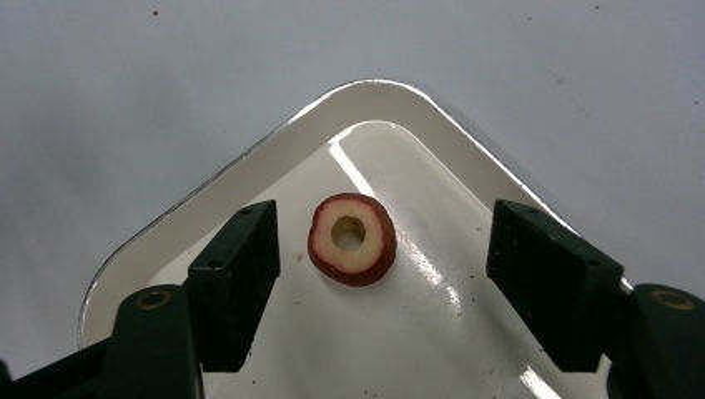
Question: Depth check: which is nearer the camera, the spot at pixel (378, 318) or the spot at pixel (69, 97)? Answer in a sentence.
Answer: The spot at pixel (378, 318) sits closer.

Question: depth from camera for the spot at pixel (165, 92)
Tell me briefly.
Answer: 7.0 inches, roughly.

Question: how far between the spot at pixel (649, 150) and the shallow white tray at pixel (250, 175)
Tell me briefly.
Answer: Just about 5.9 inches.

Question: Estimate how far from the lens the spot at pixel (632, 160) is. Answer in a sentence.
Answer: I'd say 5.2 inches.

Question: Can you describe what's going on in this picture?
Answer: Two black gripper fingers reach in from the left and right over a shallow white tray with a shiny rim. Between them sits a small, round, reddish-brown piece with a pale cut face and a hole in the middle. The tray rests on a plain grey-white surface dotted with a few dark specks.

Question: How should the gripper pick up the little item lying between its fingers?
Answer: Close the fingers gently on its opposite sides so it isn't squashed.

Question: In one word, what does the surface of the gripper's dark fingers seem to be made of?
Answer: Plastic

